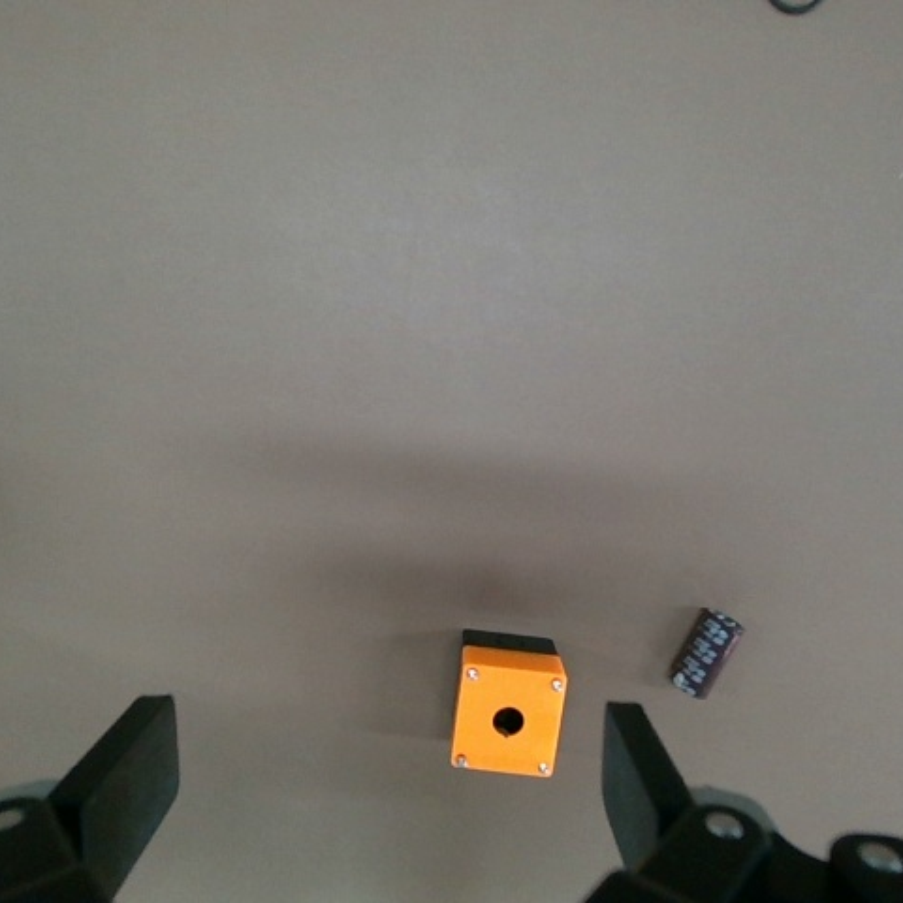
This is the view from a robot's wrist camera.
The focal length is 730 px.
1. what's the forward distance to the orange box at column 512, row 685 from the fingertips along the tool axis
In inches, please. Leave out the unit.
12.9
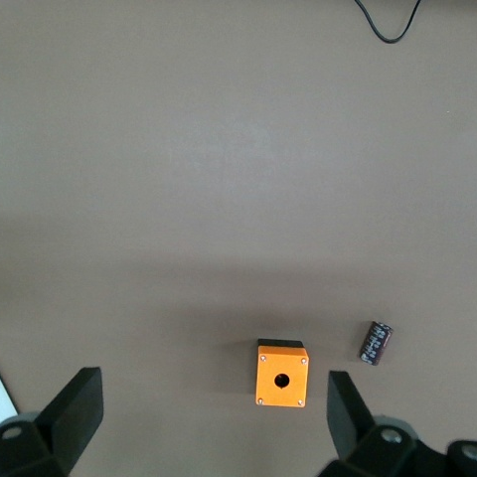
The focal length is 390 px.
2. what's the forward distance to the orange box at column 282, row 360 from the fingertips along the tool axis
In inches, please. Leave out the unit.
14.8
